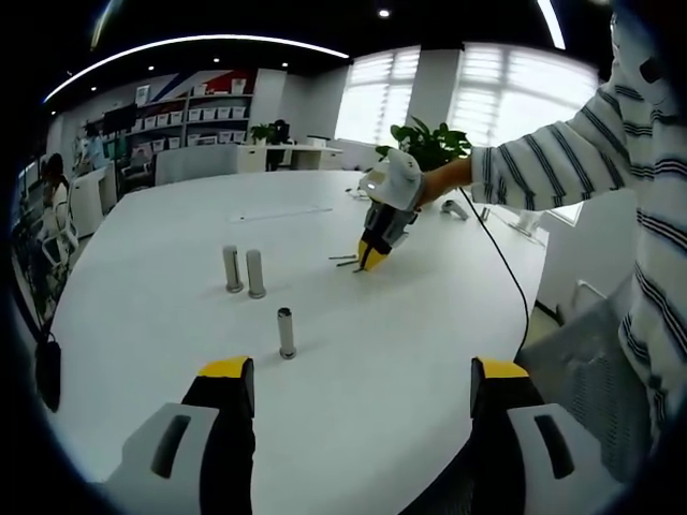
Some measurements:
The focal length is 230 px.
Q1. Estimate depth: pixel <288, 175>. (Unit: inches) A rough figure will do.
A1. 39 inches

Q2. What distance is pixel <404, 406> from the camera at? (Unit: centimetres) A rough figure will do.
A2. 19 centimetres

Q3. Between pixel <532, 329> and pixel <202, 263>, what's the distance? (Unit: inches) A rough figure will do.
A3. 85 inches

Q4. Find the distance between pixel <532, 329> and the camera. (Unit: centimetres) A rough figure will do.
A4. 145 centimetres

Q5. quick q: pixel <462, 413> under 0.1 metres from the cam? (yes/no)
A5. no

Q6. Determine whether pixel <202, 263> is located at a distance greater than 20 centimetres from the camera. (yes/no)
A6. yes

